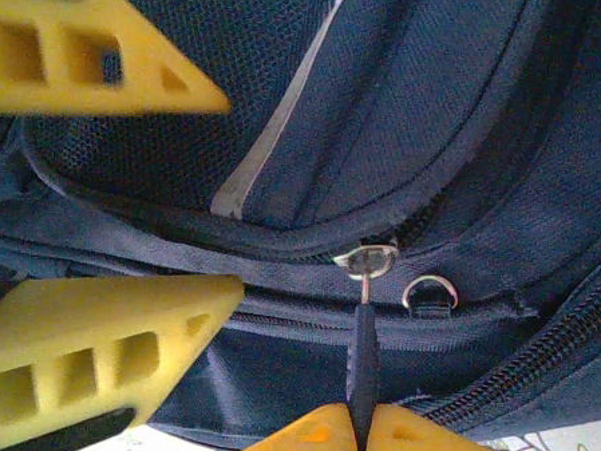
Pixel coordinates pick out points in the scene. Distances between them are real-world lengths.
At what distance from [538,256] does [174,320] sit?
0.084 metres

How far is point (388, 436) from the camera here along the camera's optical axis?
77 millimetres

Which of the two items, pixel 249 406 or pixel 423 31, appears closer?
pixel 423 31

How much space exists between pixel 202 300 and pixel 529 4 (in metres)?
0.095

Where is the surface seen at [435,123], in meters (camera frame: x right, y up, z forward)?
(0.028, 0.021, 0.108)

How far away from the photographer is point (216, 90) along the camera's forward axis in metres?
0.116

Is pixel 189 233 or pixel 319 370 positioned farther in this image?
pixel 319 370

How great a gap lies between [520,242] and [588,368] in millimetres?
32

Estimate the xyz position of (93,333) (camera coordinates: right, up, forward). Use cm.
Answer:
(-4.0, -2.1, 10.6)

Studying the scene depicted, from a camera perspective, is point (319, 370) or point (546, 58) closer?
point (546, 58)

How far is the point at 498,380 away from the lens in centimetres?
10.9

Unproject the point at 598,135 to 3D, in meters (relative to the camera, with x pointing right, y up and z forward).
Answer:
(0.071, 0.021, 0.117)

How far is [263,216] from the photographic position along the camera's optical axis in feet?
0.381

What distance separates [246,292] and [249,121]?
0.153 feet

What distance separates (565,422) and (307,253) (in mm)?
78

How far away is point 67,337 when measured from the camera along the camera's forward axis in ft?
0.338

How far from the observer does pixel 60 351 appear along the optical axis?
0.103m

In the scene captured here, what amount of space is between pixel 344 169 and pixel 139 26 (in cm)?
4.9

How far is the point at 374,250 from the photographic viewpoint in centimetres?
10.9

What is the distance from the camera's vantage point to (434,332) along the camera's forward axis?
0.126m

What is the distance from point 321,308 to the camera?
0.136 meters
